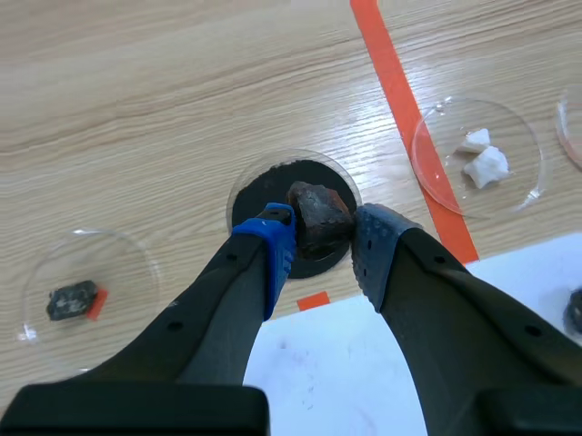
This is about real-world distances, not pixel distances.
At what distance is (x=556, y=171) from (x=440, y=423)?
22.7 centimetres

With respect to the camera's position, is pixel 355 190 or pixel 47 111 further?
pixel 47 111

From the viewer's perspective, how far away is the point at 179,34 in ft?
0.94

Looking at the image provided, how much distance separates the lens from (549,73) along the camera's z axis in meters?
0.26

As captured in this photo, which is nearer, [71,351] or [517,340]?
[517,340]

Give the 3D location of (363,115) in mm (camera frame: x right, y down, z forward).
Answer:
(51, -80, 262)

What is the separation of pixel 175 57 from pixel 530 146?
0.28 metres

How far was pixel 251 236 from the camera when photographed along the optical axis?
114mm

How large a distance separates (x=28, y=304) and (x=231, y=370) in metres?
0.22

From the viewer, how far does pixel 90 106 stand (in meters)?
0.28

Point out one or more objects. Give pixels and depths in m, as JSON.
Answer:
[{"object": "rough dark brown mineral", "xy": [318, 217], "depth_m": 0.137}]

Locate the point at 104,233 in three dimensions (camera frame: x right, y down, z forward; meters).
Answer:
(-0.132, 0.007, 0.248)

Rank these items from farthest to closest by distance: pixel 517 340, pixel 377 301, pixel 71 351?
pixel 71 351, pixel 377 301, pixel 517 340

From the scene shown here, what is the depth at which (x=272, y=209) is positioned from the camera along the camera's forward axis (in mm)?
138

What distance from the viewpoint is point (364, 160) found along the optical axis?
25.3cm

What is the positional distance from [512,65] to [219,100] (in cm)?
22.2

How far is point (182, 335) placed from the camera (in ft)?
0.24

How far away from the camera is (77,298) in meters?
0.22
